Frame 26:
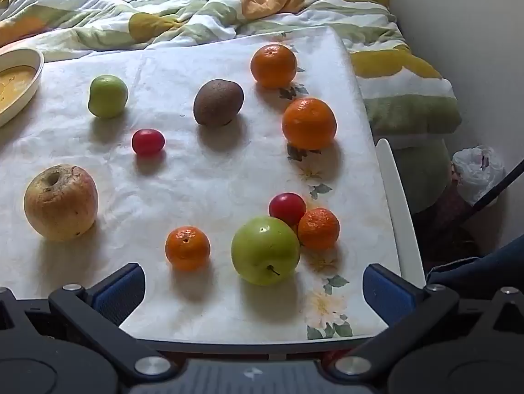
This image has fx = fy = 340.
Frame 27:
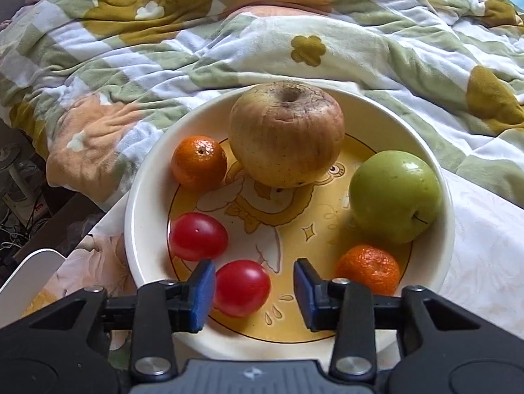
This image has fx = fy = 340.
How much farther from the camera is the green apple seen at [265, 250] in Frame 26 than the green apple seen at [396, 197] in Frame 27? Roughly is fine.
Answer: 0.08 meters
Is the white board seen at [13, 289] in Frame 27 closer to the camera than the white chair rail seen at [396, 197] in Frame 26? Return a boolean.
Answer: True
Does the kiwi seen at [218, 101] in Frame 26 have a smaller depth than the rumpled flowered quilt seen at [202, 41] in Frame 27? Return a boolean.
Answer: True
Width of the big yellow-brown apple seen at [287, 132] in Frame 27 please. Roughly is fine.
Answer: Approx. 0.07 meters
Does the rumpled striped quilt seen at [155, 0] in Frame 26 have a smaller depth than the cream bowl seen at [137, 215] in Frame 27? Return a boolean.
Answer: False
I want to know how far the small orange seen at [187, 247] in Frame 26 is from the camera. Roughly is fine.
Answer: Approx. 0.26 meters
